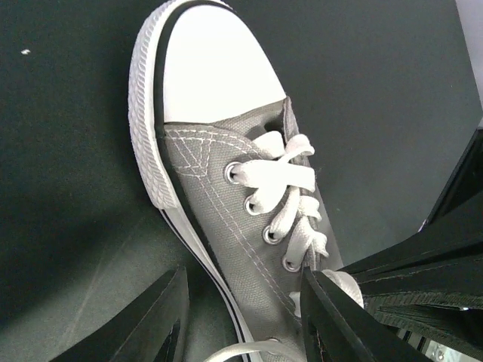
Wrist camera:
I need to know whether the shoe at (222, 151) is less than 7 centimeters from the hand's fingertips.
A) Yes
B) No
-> A) Yes
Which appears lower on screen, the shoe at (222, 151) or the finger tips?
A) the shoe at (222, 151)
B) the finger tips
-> B) the finger tips
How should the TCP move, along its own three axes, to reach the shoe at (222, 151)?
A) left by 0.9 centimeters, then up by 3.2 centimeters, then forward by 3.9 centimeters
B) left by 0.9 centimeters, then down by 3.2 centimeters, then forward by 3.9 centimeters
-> A) left by 0.9 centimeters, then up by 3.2 centimeters, then forward by 3.9 centimeters
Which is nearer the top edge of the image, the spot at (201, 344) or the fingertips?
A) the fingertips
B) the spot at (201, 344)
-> A) the fingertips
